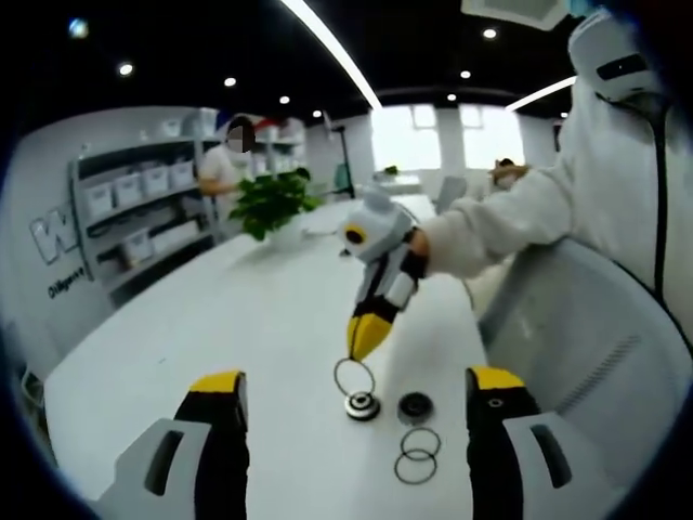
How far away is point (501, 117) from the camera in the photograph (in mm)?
3704

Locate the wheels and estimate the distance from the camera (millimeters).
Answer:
[363, 406], 230 millimeters

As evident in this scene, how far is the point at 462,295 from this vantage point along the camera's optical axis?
17.16 inches

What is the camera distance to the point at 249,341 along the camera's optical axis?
38.9 cm

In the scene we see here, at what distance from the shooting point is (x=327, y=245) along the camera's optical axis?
0.859 m

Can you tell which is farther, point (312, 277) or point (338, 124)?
point (338, 124)

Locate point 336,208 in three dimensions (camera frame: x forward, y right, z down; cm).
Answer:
(163.8, -11.7, -41.5)

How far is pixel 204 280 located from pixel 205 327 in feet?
1.161

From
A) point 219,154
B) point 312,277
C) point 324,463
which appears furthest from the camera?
point 219,154

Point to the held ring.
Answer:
(354, 375)

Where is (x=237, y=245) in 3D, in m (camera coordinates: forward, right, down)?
(1.105, -0.604, -0.106)

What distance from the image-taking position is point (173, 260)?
2157 millimetres

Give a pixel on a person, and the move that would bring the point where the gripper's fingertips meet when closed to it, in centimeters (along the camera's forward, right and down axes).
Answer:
(227, 163), offset (114.5, -83.0, -74.0)

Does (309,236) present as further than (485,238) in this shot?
Yes

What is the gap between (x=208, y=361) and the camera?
1.112 ft

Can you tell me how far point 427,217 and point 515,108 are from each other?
18.132 feet

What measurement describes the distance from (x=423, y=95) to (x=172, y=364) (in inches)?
233.03

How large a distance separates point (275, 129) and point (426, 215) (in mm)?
3355

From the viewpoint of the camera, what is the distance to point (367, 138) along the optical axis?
482.6 cm

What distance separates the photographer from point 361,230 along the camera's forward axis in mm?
255
